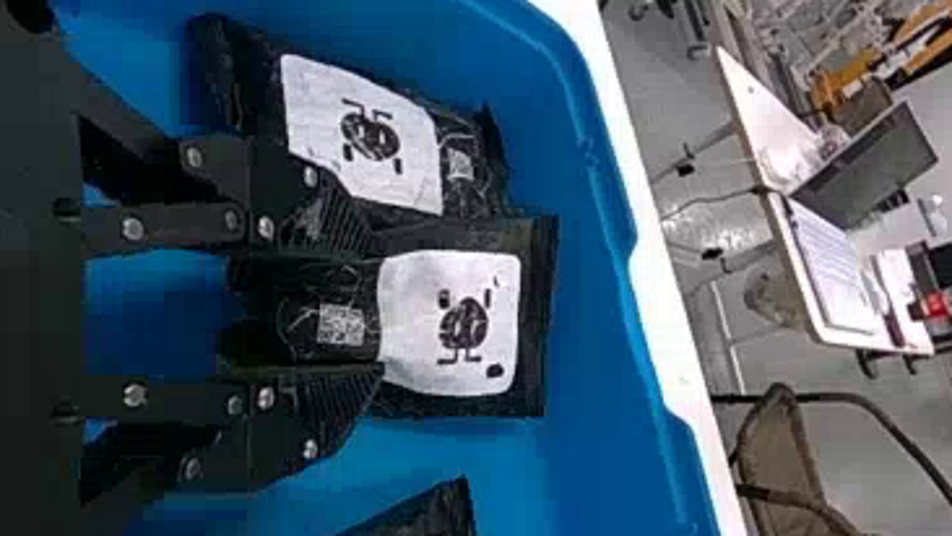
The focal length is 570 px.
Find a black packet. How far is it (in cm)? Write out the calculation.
Position in the image: (412, 152)
Opposite edges: (207, 90), (505, 194)
Size in pixels = sqrt((505 - 207)**2 + (194 - 90)**2) = 316 px
Physical size ~ 12.8 cm
Distance = focal length * physical size / size in pixels = 570 * 12.8 / 316 = 23.1 cm
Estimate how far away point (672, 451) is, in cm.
23.0
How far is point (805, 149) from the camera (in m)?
1.30
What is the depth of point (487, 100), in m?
0.29
